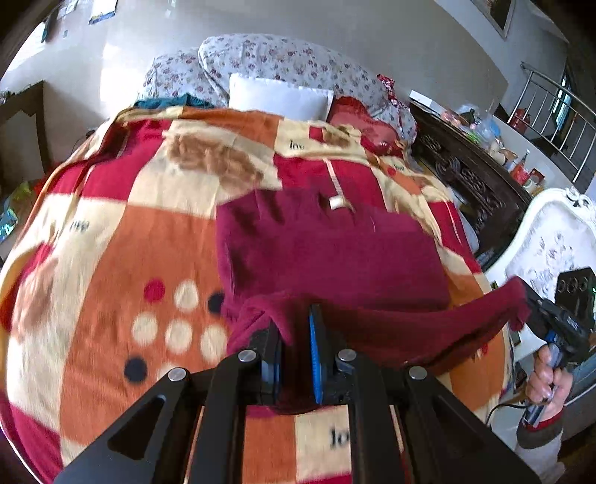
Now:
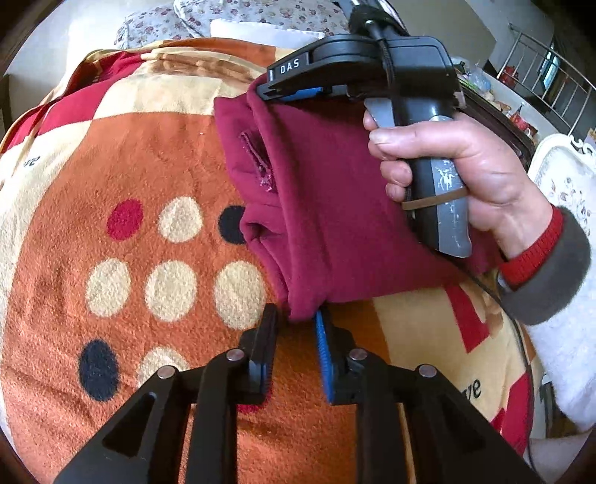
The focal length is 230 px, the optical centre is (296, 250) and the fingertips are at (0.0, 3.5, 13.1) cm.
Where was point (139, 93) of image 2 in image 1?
[160, 186]
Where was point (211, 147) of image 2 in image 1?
[208, 244]
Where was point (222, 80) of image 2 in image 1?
[220, 181]
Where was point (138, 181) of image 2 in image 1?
[161, 264]
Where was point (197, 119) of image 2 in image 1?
[200, 220]
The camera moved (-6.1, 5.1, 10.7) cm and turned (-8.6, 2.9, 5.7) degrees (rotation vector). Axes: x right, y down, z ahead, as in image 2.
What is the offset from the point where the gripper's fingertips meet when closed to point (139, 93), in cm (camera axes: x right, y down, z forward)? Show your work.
In image 1: (160, 186)
Lens distortion: too large to triangulate
Depth by eye ≈ 15.4 cm
Right of the camera ≈ -16.6 cm
Down from the camera ≈ -16.6 cm
From the fingertips = (right, down, depth) − fingertips = (-16.6, -16.6, 15.4) − (0.0, 3.5, 13.1) = (-16.6, -20.1, 2.3) cm
Between the fingers? no
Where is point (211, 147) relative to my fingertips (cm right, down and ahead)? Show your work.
In image 1: (208, 244)
Lens distortion: too large to triangulate
Depth by eye ≈ 17.4 cm
Right of the camera ≈ -7.4 cm
Down from the camera ≈ -9.0 cm
From the fingertips = (right, down, depth) − fingertips = (-7.4, -9.0, 17.4) − (0.0, 3.5, 13.1) = (-7.4, -12.5, 4.3) cm
Between the fingers? no
